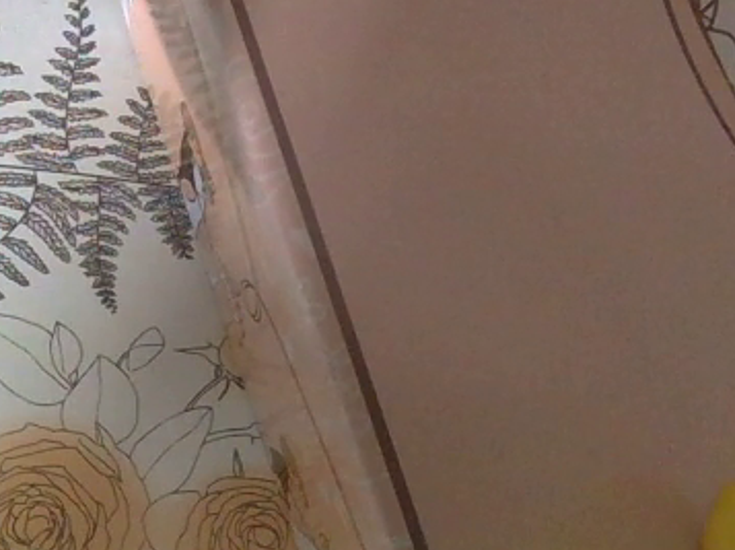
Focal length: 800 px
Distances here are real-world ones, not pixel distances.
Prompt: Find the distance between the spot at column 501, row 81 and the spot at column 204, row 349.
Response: Roughly 9.2 cm in a straight line.

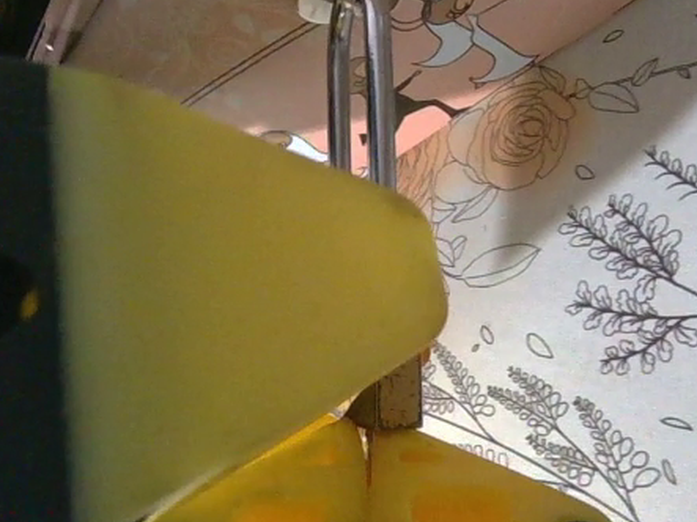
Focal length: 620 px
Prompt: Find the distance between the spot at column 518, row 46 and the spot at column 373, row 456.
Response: Roughly 9.6 cm in a straight line.

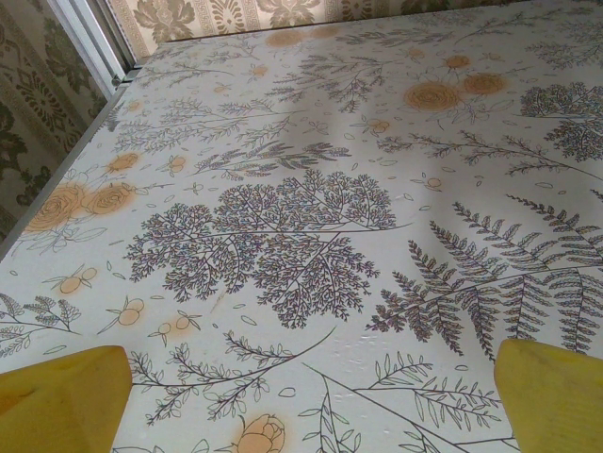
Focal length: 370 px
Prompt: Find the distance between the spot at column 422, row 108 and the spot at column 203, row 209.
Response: Roughly 17.1 cm in a straight line.

